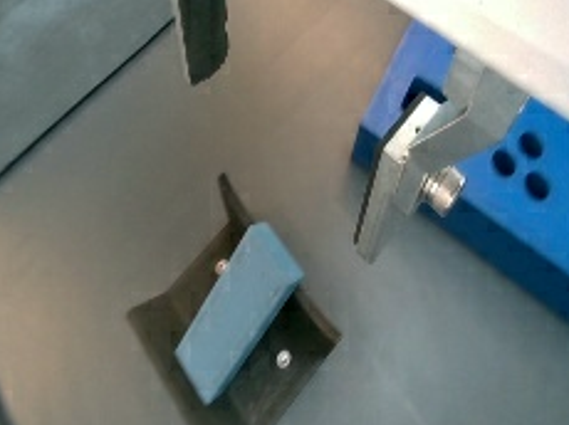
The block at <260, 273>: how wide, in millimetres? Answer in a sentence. The real-world width of the block at <260, 273> is close to 44 millimeters.
